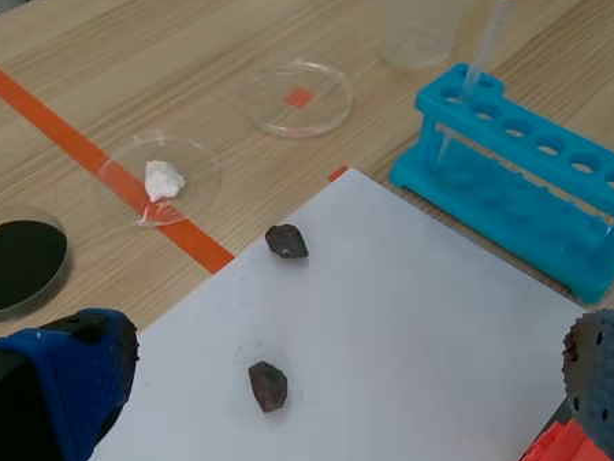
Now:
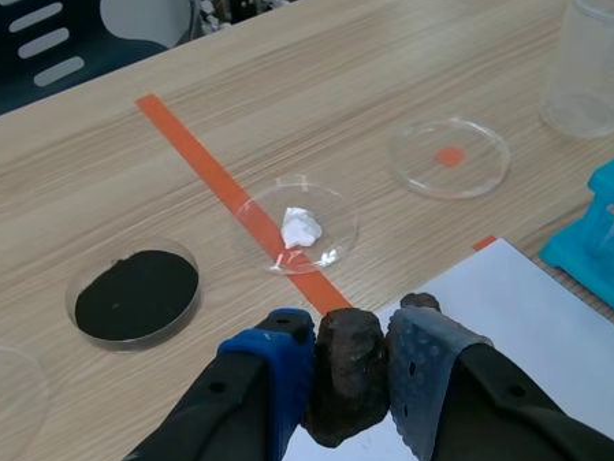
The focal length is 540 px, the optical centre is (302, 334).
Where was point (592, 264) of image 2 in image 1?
[432, 180]
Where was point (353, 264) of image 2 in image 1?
[219, 208]
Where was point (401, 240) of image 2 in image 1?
[261, 180]
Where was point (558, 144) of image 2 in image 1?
[396, 77]
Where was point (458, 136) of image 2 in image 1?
[305, 77]
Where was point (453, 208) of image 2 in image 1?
[307, 145]
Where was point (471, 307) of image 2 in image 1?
[331, 232]
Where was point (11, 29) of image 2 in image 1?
out of view
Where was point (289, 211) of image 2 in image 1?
[149, 165]
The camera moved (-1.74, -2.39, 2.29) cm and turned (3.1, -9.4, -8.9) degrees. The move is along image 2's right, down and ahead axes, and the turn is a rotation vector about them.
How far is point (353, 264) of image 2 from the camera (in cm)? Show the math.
In image 1: (219, 208)
Lens distortion: small
With the camera's turn undone = (219, 208) rotated by (-3.1, 9.4, 8.9) degrees = (326, 235)
Disparity in y = 235 - 264 = -29 px
Pixels from centre = 235 - 334 = -99 px
Depth = (focal length × move down - pixels from centre × move ahead) / disparity = (540 × (-2.39) - (-99) × 2.29) / (-29) = (-1290.6 - (-226.71)) / (-29) = -1063.89 / (-29) = 36.7 cm
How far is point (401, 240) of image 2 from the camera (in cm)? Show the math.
In image 1: (261, 180)
Lens distortion: small
With the camera's turn undone = (261, 180) rotated by (-3.1, 9.4, 8.9) degrees = (371, 213)
Disparity in x = 371 - 401 = -30 px
Pixels from centre = 371 - 302 = 69 px
Depth = (focal length × move right - pixels from centre × move ahead) / disparity = (540 × (-1.74) - 69 × 2.29) / (-30) = (-939.6 - 158.01) / (-30) = -1097.61 / (-30) = 36.6 cm
